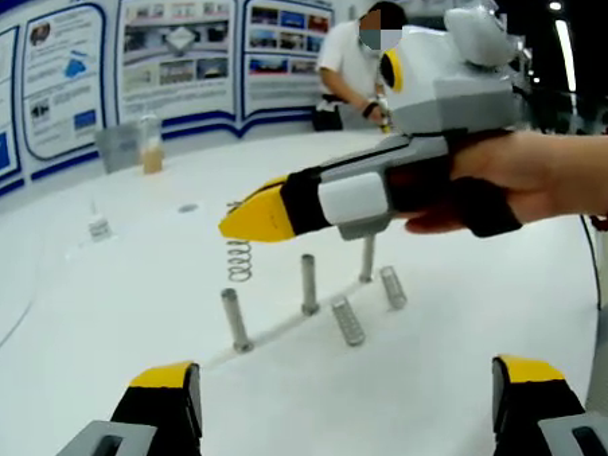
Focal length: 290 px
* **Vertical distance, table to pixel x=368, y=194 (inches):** 6
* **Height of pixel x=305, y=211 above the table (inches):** 5
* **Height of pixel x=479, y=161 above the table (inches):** 6
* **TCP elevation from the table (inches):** 3
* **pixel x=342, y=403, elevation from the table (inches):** 0
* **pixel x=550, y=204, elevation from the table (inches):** 5
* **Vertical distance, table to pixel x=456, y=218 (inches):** 4
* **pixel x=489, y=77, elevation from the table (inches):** 8
